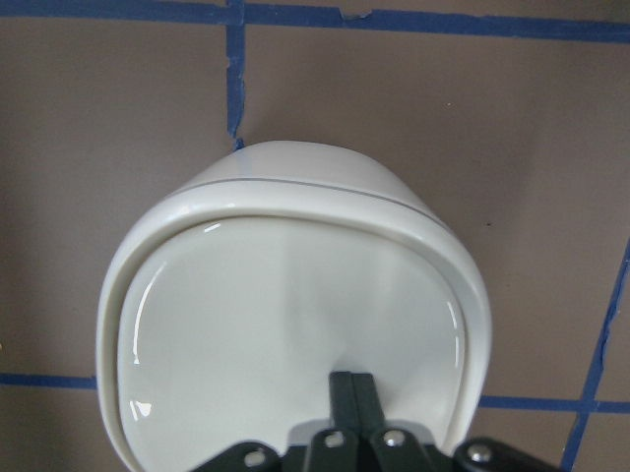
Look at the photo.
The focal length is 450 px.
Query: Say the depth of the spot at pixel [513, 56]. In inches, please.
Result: ~9 inches.
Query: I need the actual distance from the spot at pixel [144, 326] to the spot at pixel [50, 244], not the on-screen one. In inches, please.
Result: ~7 inches.
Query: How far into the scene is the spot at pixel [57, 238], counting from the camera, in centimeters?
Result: ~28 centimeters.
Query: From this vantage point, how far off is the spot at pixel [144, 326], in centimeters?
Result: ~15 centimeters.
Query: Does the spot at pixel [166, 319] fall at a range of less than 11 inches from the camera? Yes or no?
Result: Yes.
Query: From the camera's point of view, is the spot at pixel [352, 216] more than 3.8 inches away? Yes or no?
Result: Yes.
